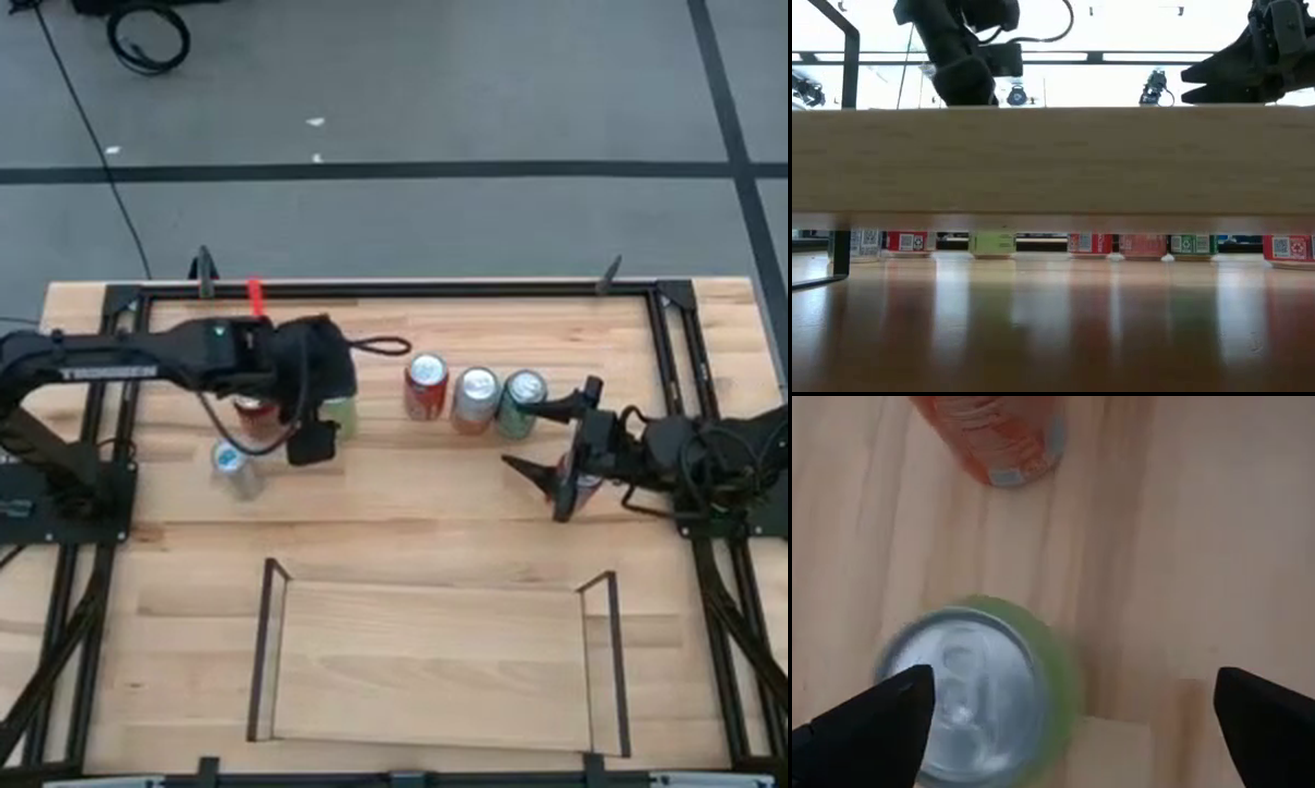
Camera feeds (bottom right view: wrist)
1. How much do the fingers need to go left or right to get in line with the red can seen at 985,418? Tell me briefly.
About 1.3 in left.
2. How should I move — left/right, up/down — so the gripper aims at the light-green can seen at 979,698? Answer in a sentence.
Move 1.0 in left and 0.5 in down to align with the light-green can seen at 979,698.
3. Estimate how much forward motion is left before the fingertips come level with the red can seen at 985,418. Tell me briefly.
Estimated 4.2 in.
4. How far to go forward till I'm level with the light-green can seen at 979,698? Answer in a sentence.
I'd say 0.7 in.
